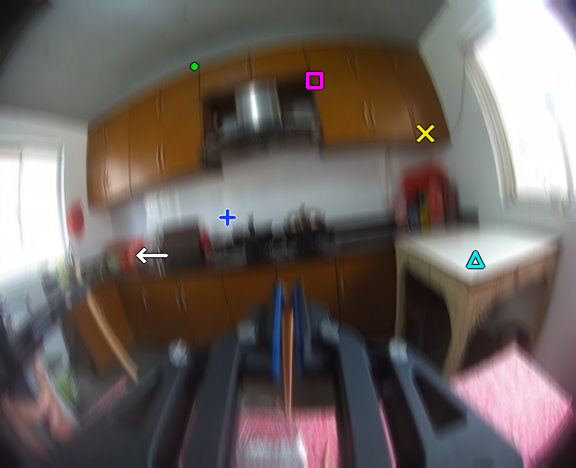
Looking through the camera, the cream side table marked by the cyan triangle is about 0.61 m away.
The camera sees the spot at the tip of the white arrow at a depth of 1.90 m.
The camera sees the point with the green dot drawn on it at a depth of 1.42 m.
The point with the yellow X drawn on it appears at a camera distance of 1.35 m.
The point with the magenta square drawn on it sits 1.36 m from the camera.
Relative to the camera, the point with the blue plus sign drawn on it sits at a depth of 1.93 m.
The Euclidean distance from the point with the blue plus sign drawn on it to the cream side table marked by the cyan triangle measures 1.83 m.
